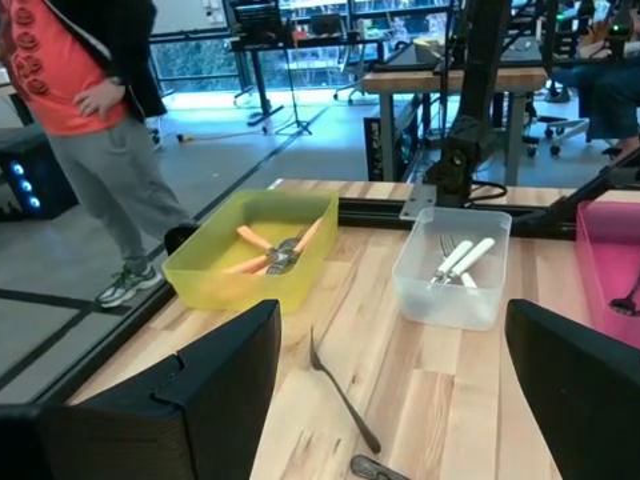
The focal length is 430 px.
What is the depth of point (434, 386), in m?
0.44
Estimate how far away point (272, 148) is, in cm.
377.4
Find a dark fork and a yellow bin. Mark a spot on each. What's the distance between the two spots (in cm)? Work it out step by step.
Dark fork: pixel (371, 440), depth ~ 39.1 cm
Yellow bin: pixel (276, 212), depth ~ 76.9 cm
Difference across the image ~ 28.0 cm
Depth difference = 76.9 - 39.1 = 37.8 cm
Straight-line distance = sqrt(difference across the image**2 + depth difference**2) = sqrt(28.0**2 + 37.8**2) = 47.0 cm
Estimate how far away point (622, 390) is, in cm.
6.7
